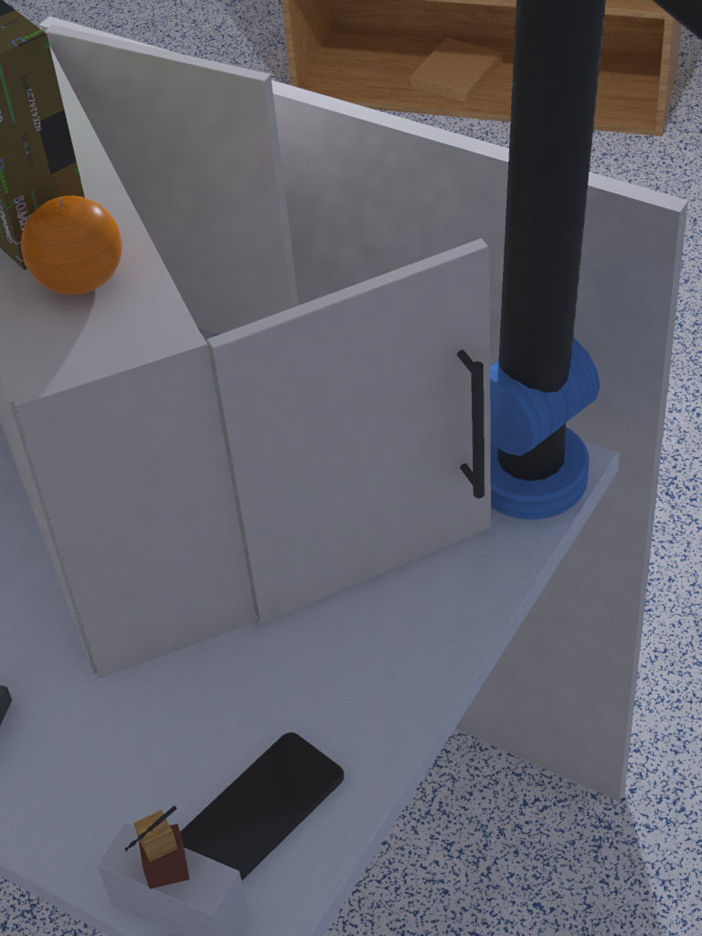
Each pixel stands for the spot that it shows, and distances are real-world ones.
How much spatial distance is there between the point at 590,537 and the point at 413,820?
0.595 metres

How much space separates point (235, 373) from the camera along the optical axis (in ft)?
4.344

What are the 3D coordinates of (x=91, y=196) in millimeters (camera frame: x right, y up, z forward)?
(-230, 240, 1441)

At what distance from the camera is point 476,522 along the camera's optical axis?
1606 millimetres

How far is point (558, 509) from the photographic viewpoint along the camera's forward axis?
1.621 metres

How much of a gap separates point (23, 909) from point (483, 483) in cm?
111.7

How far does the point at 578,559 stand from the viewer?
6.495 ft

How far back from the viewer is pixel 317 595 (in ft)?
5.148

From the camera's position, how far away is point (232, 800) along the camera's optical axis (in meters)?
1.423

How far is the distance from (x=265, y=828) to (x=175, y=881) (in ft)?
0.400

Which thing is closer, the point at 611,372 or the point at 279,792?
the point at 279,792

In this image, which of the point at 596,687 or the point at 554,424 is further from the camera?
the point at 596,687

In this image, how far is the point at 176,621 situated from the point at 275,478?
0.187 metres

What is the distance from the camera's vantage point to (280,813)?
1.411m

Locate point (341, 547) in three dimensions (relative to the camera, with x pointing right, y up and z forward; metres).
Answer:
(-0.009, -0.076, 1.537)

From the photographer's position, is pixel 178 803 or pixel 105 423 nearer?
pixel 105 423

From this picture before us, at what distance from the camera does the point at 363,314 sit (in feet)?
4.413
